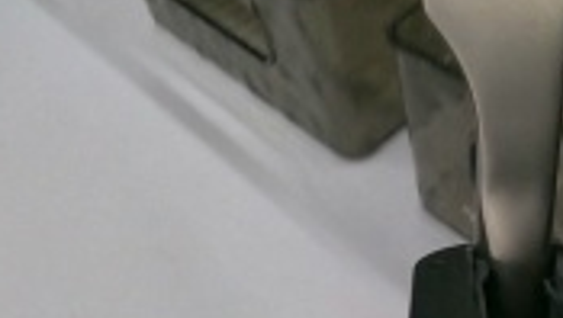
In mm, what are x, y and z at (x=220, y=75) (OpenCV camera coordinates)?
(-25, -36, 327)

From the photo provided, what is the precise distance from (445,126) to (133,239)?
0.13 meters

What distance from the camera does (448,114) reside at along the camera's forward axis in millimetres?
197

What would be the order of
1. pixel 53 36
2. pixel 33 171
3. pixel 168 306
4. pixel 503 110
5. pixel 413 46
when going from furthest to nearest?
pixel 53 36, pixel 33 171, pixel 168 306, pixel 413 46, pixel 503 110

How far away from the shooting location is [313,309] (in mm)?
233

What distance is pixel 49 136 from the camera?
32.7 centimetres

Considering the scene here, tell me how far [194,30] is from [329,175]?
0.10 m

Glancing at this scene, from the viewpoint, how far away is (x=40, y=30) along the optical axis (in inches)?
15.11

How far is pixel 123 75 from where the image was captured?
343 mm

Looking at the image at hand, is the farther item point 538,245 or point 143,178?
point 143,178

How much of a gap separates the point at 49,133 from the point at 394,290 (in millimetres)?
174

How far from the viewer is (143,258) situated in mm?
267

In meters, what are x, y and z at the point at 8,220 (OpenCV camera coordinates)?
(-0.103, 0.025, 0.299)

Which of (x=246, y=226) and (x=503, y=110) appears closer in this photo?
(x=503, y=110)

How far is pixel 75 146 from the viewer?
1.045 feet

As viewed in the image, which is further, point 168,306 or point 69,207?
point 69,207

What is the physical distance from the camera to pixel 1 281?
0.28 meters

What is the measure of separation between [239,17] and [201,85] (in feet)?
0.15

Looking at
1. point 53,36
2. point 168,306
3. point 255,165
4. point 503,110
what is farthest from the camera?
point 53,36

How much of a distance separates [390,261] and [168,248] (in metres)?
0.08

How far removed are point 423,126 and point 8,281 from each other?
0.16 m

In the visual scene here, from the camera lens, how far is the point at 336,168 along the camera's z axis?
0.27 meters

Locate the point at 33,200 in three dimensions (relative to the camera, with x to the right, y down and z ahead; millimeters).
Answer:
(-94, 18, 302)
